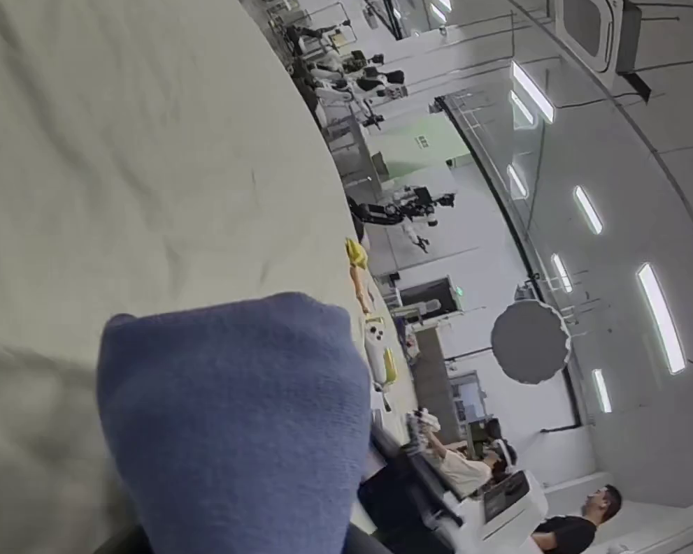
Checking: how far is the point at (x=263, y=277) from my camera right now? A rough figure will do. 37 cm
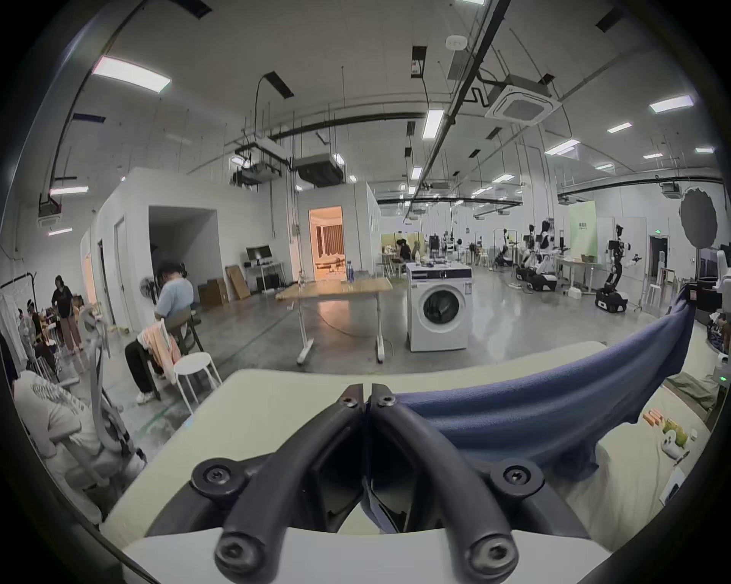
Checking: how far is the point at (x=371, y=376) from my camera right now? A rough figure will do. 84 cm
